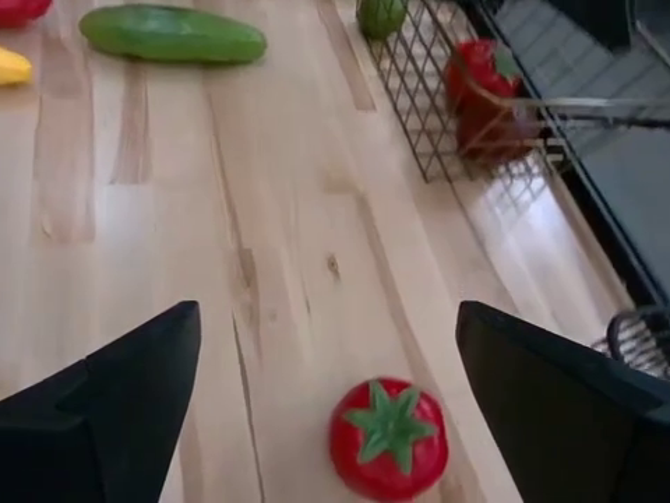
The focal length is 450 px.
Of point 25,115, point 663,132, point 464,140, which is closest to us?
point 25,115

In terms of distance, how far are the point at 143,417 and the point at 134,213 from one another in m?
0.286

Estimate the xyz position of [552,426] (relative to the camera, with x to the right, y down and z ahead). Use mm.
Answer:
(36, 29, 79)

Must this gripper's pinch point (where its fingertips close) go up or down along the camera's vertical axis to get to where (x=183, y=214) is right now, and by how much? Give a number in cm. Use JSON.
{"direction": "up", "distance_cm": 4.6}

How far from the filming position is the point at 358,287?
13.96 inches

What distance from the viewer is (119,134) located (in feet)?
1.172

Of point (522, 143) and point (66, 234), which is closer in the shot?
point (66, 234)

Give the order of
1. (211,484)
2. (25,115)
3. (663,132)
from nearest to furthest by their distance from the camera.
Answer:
(211,484) < (25,115) < (663,132)

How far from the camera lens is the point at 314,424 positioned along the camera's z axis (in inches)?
11.62

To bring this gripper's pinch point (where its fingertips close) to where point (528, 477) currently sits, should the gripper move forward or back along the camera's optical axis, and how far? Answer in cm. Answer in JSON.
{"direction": "back", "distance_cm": 2.4}

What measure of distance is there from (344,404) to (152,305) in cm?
14.3

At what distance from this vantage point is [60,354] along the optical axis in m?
0.267

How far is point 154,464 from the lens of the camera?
79 millimetres

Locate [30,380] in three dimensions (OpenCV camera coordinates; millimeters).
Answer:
(-181, 77, 255)

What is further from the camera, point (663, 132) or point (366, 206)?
point (663, 132)

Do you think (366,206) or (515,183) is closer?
(366,206)

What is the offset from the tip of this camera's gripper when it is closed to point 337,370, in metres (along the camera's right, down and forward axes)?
(-0.001, 0.065, 0.207)

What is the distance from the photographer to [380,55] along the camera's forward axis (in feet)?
1.657

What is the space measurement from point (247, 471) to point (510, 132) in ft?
1.135

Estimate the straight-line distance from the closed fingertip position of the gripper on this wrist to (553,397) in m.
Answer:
0.047

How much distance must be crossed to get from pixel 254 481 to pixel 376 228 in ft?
0.699

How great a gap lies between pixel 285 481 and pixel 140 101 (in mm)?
320

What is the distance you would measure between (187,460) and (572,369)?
248 mm

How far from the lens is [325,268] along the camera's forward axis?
0.354 m

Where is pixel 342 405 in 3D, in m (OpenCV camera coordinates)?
(0.004, 0.089, 0.263)

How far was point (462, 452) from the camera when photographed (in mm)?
316

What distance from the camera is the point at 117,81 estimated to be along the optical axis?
0.383 metres
